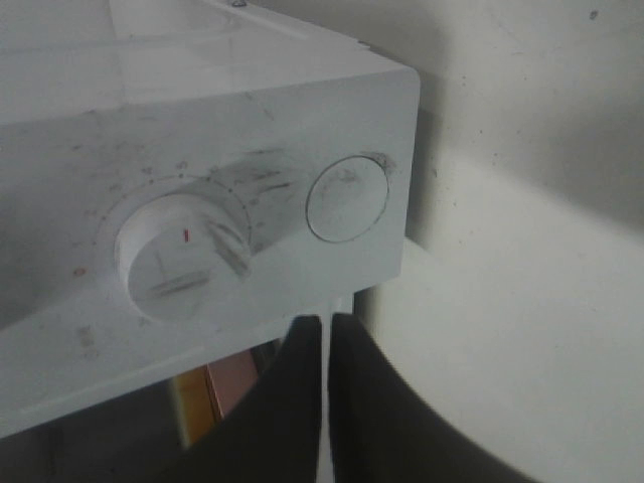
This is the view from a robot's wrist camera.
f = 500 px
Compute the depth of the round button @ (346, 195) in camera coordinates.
18.1 centimeters

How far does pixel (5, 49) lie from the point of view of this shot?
18.3 centimeters

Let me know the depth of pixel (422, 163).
21.3 centimeters

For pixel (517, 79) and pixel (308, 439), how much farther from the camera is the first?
9.1 centimeters

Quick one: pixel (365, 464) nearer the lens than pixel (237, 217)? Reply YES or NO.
YES

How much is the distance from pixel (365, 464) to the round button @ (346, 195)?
12.5 centimeters

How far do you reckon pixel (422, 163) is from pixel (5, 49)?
16.4 centimeters

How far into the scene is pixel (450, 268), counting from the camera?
21.4 centimeters

